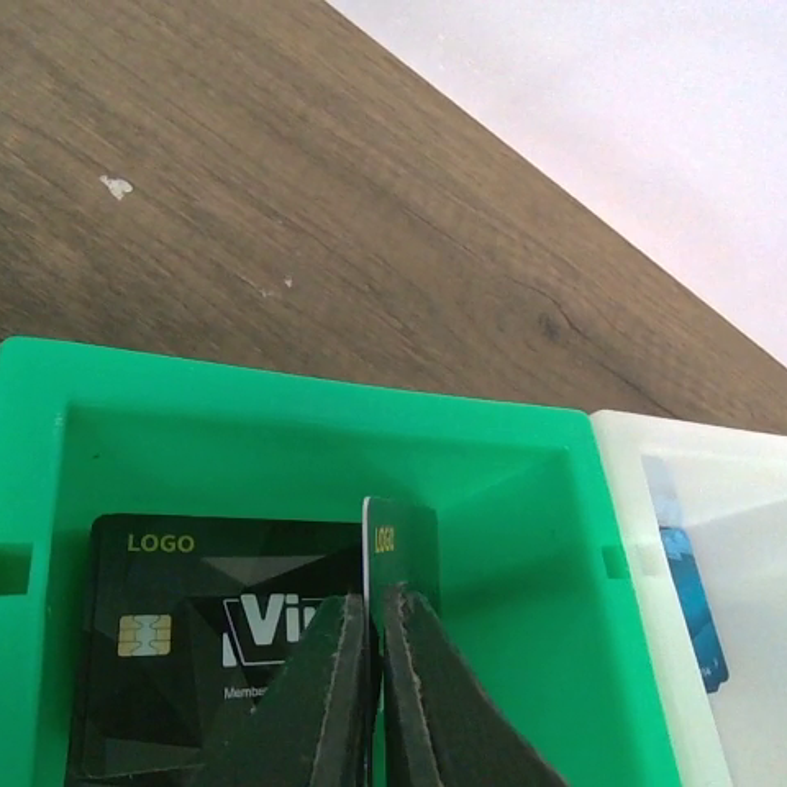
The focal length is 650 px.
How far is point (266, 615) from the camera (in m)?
0.153
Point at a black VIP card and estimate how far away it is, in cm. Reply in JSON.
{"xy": [202, 605], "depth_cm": 14.7}
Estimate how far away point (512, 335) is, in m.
0.265
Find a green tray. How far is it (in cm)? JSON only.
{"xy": [95, 430], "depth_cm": 10.6}
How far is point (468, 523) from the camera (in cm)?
16.9
